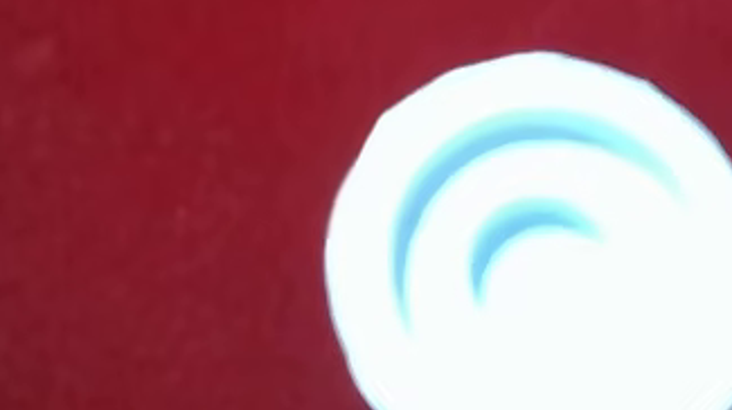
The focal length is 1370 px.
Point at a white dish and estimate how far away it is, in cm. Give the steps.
Position in the image: (550, 273)
Opposite edges: (361, 394), (731, 163)
Apparent size = sqrt((731 - 361)**2 + (394 - 163)**2) = 436 px
Real size ~ 10.4 cm
Distance from the camera = focal length * real size / apparent size = 1370 * 10.4 / 436 = 32.7 cm
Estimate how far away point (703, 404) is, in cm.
30.6
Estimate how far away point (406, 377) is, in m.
0.309
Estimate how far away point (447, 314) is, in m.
0.324
